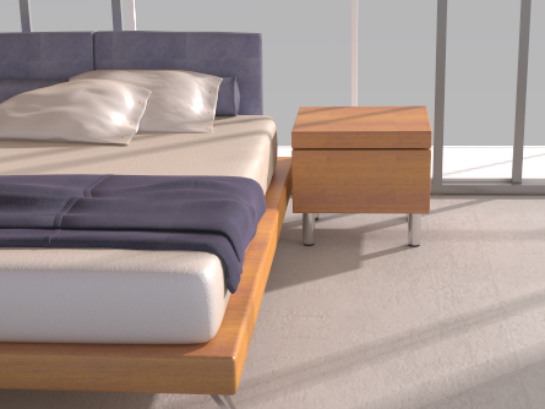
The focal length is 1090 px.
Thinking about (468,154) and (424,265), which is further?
(468,154)

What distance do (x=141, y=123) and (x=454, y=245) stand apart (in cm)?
157

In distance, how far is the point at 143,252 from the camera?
3371 millimetres

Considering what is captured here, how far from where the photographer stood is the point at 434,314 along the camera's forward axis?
170 inches

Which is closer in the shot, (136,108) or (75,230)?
(75,230)

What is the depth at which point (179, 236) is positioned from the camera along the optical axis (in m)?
3.46

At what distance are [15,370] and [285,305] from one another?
1.41 metres

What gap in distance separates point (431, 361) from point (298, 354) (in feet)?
1.58

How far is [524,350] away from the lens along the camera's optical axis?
156 inches

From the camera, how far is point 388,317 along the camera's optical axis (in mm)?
4289

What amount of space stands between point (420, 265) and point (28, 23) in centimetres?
253

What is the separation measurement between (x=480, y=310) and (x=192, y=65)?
195 cm

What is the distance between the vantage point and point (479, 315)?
430 centimetres

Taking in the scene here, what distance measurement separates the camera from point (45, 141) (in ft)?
15.9

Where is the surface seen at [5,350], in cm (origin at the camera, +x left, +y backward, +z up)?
(82, -331, -45)

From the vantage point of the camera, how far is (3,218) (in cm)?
362

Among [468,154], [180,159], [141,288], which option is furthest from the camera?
[468,154]

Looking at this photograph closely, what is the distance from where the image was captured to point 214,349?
3284 mm

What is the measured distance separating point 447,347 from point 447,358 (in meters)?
0.10

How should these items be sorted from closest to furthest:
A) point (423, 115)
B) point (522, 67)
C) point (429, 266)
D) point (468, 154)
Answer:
1. point (429, 266)
2. point (423, 115)
3. point (522, 67)
4. point (468, 154)

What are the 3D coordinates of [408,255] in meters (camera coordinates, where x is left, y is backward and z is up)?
(-0.62, -4.99, -0.23)

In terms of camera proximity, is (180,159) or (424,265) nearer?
(180,159)

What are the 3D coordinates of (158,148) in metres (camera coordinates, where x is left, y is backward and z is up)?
(0.49, -4.68, 0.24)
